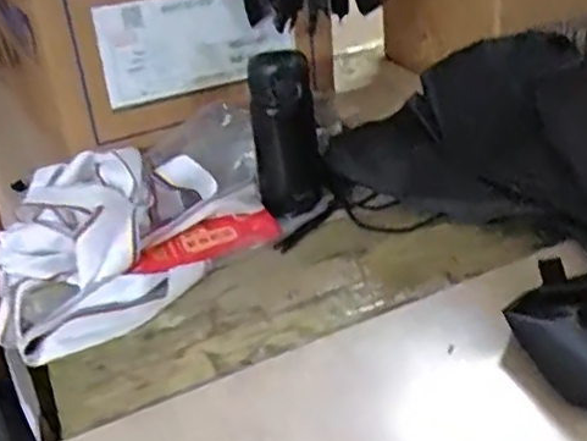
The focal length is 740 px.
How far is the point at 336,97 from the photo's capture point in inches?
34.96

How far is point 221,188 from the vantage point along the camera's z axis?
74.0 centimetres

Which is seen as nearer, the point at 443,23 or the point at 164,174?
the point at 164,174

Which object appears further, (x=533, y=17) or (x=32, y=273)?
(x=533, y=17)

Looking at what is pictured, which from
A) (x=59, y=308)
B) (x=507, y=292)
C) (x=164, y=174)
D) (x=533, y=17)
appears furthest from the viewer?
(x=533, y=17)

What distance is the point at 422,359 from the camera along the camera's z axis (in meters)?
0.54

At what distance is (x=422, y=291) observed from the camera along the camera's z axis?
24.67 inches

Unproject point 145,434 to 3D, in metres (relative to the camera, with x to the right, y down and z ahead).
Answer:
(-0.102, 0.147, 0.519)

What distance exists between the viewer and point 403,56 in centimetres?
102.0

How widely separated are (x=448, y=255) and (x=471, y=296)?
3.02 inches

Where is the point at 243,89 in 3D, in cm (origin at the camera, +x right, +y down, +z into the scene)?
(-5.3, -13.8, 79.1)

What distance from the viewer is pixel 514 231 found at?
2.270ft

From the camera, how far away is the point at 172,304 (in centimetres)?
65.2

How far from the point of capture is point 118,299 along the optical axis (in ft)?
2.18

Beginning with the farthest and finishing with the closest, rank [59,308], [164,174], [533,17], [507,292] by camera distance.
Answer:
[533,17]
[164,174]
[59,308]
[507,292]

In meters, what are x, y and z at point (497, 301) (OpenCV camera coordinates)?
(0.163, 0.064, 0.587)

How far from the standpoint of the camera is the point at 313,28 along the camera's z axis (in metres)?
0.79

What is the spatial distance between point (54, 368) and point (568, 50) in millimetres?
675

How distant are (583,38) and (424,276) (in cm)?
44.5

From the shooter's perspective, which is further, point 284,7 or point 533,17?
point 533,17

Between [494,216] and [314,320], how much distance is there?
22.2cm

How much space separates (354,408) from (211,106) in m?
0.40

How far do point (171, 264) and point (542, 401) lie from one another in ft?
1.15
